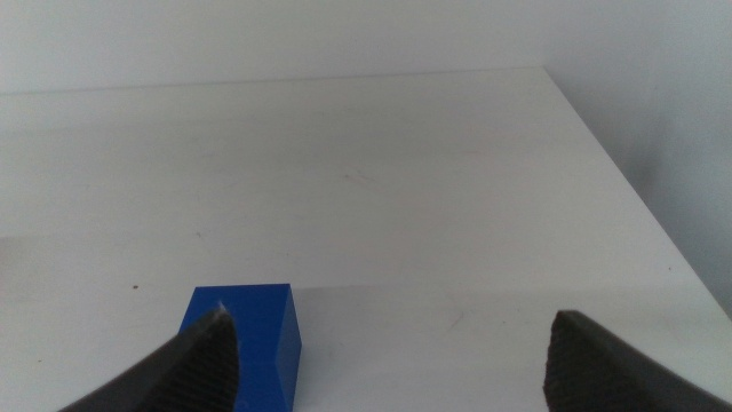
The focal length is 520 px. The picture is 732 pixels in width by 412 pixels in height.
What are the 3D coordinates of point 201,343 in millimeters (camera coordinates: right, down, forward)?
(-31, 26, 96)

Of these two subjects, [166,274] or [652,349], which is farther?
[166,274]

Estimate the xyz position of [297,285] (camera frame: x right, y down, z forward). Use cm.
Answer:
(-4.7, 5.5, 35.6)

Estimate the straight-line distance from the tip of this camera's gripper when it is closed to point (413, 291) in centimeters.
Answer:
23.0

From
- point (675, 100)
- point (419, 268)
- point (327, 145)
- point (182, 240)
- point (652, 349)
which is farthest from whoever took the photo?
point (675, 100)

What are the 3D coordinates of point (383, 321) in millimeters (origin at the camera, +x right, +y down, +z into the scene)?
(11, 73, 327)

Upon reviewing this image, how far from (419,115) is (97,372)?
0.370 meters

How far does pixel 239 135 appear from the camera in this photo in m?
0.523

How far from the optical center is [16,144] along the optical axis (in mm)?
526

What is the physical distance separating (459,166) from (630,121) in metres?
0.337

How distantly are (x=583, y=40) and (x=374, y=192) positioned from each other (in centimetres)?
35.3

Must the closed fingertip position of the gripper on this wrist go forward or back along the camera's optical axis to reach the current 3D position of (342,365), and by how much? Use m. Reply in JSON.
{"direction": "forward", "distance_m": 0.184}

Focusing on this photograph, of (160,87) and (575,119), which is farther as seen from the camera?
(160,87)

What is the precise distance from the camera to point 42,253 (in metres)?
0.393

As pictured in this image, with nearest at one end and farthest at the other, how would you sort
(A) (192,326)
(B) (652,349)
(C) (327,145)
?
1. (A) (192,326)
2. (B) (652,349)
3. (C) (327,145)

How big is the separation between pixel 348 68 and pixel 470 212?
0.956 feet

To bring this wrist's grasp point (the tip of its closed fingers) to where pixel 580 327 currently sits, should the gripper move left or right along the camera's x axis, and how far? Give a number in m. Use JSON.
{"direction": "right", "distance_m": 0.036}

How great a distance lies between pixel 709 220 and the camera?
53.2cm

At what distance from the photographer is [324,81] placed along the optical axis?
617 millimetres

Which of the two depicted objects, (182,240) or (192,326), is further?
(182,240)

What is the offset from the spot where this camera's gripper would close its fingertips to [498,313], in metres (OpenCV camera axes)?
(0.077, 0.037, 0.209)

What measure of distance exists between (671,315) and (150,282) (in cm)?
34.2

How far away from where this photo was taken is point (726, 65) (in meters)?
0.498

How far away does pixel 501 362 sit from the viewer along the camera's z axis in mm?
299

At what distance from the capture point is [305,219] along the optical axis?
412 millimetres

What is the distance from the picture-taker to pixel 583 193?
421mm

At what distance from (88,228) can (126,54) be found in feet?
0.918
